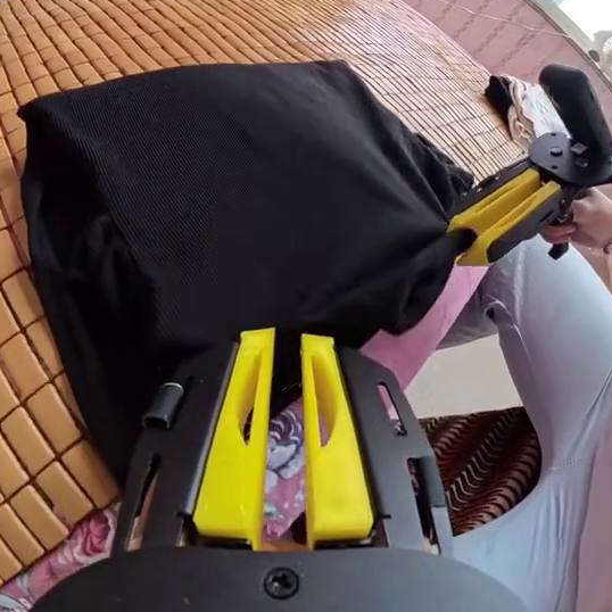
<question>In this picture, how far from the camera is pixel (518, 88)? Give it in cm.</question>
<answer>60.0cm</answer>
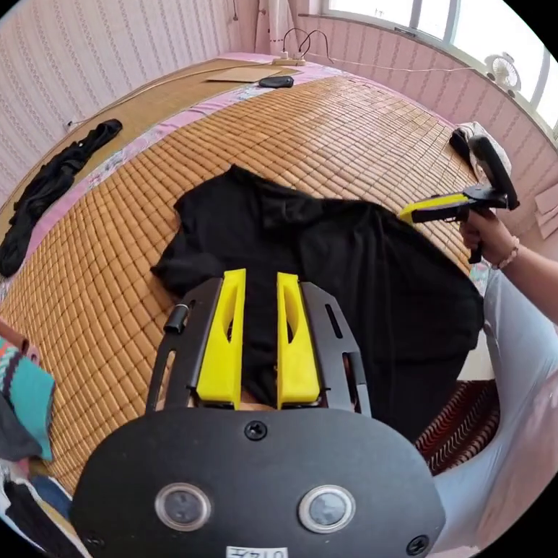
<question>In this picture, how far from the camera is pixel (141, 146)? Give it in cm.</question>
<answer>45.2cm</answer>
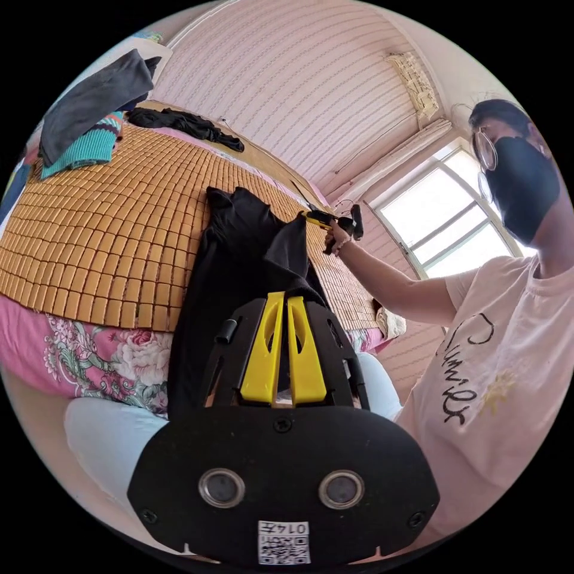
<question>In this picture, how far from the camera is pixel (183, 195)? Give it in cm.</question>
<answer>33.8cm</answer>
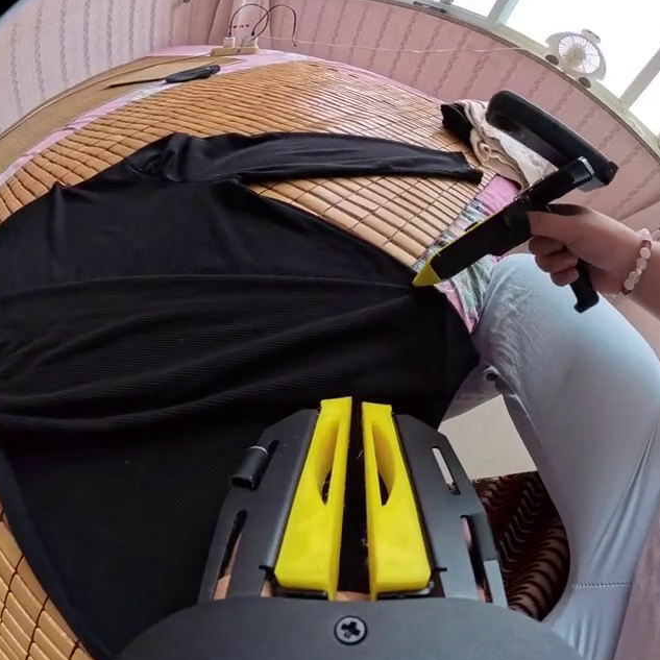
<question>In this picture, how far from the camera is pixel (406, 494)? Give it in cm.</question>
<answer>7.1cm</answer>
